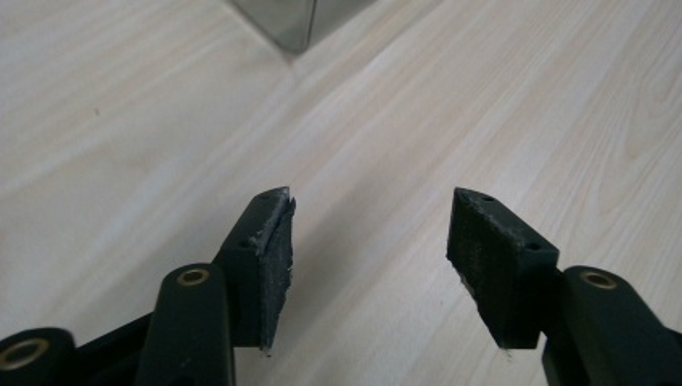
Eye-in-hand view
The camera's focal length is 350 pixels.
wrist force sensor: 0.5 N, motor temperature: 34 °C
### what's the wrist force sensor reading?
0.5 N

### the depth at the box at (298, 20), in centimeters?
15.2 cm

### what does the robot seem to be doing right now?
it's holding its empty gripper open over a table, maybe about to reach for something.

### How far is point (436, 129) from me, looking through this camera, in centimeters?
17.4 cm

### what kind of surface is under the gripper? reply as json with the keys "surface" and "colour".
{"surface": "wood-grain tabletop", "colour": "pale beige"}

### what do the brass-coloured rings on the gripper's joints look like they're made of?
metal, probably brass

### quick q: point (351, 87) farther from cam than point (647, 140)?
nope

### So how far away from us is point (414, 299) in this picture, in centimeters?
14.6 cm

